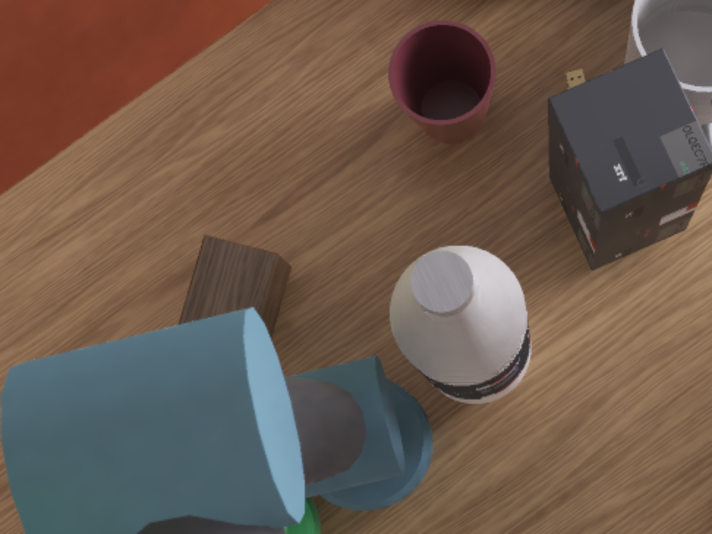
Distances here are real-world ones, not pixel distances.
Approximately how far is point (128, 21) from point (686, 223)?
0.584 metres

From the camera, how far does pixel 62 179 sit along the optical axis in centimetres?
106.3

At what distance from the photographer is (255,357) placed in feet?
1.458

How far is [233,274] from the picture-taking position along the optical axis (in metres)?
0.976

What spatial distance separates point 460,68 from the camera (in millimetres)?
1010

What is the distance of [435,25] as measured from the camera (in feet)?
3.116

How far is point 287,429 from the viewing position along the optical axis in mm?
470

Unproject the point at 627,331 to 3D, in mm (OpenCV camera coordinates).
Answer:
(183, 43, 993)

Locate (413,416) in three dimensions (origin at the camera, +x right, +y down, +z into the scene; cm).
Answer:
(3.8, 9.8, 96.8)

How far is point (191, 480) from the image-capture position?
0.425 meters

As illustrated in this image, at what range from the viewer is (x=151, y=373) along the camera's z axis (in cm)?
43.2

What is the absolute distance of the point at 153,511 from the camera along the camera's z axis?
429mm

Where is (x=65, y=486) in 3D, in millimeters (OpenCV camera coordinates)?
(-83, 63, 427)
